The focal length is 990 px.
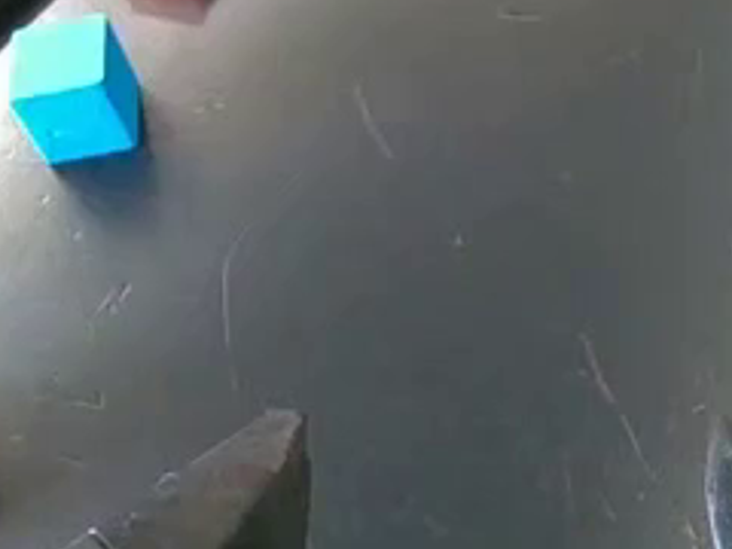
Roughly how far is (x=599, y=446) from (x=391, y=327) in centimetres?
6.4

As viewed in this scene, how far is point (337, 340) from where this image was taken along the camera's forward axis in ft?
0.876

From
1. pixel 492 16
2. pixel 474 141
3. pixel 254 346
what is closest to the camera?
pixel 254 346

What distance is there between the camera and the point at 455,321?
0.866 ft

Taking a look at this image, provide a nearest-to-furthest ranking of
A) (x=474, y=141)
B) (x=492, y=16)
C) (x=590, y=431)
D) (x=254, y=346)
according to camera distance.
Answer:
1. (x=590, y=431)
2. (x=254, y=346)
3. (x=474, y=141)
4. (x=492, y=16)

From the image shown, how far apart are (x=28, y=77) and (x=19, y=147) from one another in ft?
0.117

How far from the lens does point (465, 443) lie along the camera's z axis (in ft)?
0.804

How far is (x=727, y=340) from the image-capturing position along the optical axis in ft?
0.811

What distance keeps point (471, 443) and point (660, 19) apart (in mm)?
154

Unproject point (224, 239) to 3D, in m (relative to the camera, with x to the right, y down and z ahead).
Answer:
(-0.041, -0.010, 0.292)

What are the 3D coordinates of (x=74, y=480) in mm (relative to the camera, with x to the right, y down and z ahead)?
(-74, 53, 259)

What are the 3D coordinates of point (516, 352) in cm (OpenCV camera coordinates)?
(4.0, 2.0, 25.6)

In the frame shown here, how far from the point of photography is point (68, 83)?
0.958 ft

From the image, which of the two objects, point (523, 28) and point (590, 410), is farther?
point (523, 28)

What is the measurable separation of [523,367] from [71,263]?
0.136 m

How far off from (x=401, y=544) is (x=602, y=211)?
0.353 ft

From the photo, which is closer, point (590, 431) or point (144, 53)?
point (590, 431)

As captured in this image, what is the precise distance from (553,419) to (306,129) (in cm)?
12.2

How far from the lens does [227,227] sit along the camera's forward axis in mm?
293

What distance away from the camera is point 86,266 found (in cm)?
29.4

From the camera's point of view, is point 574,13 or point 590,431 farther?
point 574,13

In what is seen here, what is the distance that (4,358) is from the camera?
282mm

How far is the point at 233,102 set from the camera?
1.048ft
